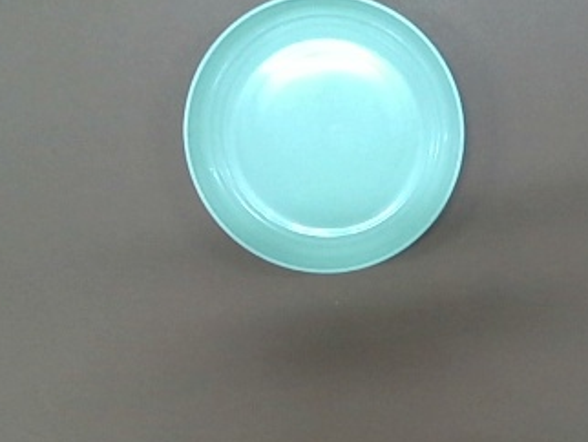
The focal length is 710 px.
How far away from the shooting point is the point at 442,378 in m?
0.546

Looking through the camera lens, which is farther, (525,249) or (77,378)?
(77,378)

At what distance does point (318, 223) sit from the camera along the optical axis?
52.5cm

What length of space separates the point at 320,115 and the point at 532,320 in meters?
0.223

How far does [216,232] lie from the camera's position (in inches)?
21.52

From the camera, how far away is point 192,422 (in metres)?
0.580

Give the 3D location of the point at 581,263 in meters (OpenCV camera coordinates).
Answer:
(0.217, 0.032, 0.515)

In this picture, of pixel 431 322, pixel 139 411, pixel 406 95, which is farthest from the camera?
pixel 139 411

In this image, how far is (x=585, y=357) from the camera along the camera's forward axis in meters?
0.528

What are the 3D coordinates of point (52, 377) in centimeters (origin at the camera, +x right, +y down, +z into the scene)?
(-19.3, 12.6, 58.7)

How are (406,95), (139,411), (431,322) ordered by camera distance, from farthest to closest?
(139,411), (431,322), (406,95)

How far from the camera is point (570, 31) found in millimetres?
486

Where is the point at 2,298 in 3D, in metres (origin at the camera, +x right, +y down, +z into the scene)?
(-0.229, 0.062, 0.579)

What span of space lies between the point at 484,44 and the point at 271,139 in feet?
0.549

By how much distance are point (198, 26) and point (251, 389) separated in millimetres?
281

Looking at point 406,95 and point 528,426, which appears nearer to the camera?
point 406,95

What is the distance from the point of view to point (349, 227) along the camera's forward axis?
0.523m

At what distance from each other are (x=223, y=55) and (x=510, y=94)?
206 millimetres

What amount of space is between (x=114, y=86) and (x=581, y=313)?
39.0 centimetres

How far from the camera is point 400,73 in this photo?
49.7cm

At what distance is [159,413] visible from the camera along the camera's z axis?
0.582 m

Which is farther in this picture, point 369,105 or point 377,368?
point 377,368

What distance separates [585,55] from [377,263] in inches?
8.40
